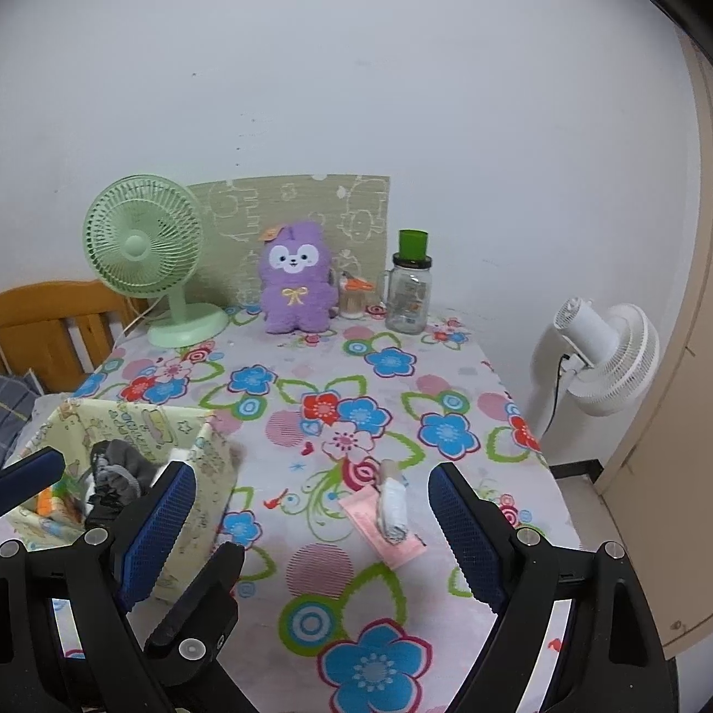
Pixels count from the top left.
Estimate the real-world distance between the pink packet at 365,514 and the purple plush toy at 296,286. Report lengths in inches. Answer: ~16.6 inches
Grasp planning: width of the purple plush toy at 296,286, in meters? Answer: ~0.129 meters
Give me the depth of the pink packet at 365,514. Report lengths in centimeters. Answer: ~30.6 centimeters
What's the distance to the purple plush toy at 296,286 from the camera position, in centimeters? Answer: ~59.4 centimeters
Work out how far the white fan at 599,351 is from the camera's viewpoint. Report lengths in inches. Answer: ~21.4 inches
